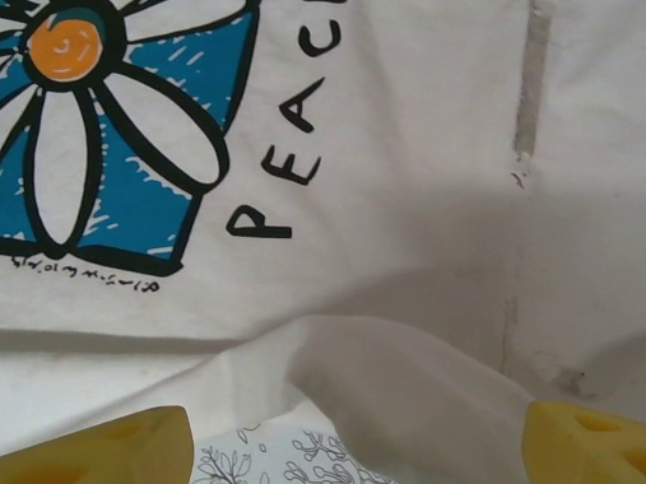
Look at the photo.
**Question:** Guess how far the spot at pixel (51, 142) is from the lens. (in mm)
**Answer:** 248 mm

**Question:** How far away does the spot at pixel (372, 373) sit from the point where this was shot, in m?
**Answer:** 0.167 m

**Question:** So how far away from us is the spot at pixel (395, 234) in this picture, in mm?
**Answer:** 198 mm

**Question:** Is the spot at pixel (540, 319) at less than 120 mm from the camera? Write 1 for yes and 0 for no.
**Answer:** 0

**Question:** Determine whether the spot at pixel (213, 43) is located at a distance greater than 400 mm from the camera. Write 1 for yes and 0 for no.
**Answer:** 0

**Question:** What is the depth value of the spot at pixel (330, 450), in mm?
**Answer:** 179 mm

